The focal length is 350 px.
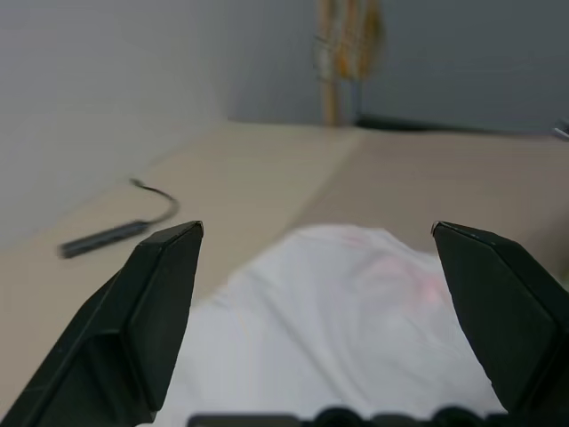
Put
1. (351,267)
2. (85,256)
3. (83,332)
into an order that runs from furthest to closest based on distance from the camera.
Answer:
(85,256) > (351,267) > (83,332)

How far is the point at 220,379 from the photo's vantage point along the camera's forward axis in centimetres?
29.0

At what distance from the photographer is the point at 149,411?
0.073m

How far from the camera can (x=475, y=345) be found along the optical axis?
8.3 cm

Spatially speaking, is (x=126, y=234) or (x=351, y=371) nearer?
(x=351, y=371)

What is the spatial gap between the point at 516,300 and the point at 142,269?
0.076 metres

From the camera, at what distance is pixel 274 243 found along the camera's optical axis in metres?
0.458

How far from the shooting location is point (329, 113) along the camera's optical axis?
2.610 feet

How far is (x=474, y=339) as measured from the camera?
8.3 cm

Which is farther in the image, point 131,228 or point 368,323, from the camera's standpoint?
point 131,228

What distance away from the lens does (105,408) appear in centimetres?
6.1

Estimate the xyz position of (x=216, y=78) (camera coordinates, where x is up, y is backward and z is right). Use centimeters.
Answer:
(32.8, -84.3, -15.1)

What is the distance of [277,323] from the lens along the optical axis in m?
0.327

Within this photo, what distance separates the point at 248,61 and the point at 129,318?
0.972 metres

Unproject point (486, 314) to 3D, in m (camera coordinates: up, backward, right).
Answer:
(-0.023, -0.079, 0.048)

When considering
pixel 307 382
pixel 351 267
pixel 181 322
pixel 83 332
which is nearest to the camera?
pixel 83 332

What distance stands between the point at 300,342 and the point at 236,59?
30.91 inches

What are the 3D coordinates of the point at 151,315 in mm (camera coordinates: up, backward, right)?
(-20, -69, -25)

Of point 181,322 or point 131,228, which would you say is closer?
point 181,322

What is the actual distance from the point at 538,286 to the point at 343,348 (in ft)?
0.804

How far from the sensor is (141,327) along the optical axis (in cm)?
6.5

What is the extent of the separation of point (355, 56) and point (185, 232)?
618mm

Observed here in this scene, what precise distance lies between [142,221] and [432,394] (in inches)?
16.79
